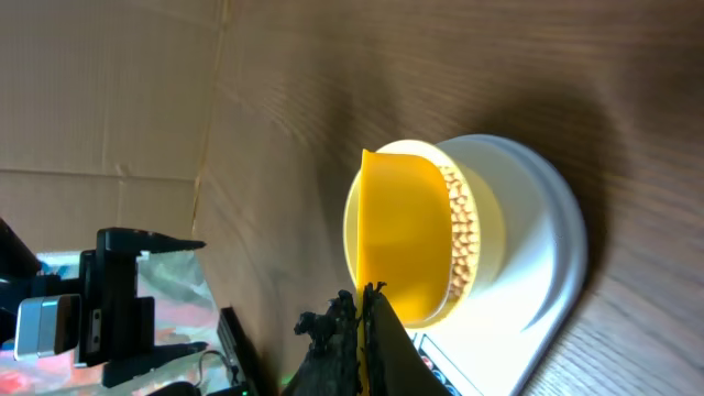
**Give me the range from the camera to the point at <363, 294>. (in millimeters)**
90 millimeters.

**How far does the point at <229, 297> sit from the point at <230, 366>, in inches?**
5.7 inches.

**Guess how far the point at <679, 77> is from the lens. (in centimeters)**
18.3 centimeters.

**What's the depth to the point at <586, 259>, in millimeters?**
213 millimeters.

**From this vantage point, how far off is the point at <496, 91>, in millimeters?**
265 millimeters.

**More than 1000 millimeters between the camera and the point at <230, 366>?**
No.

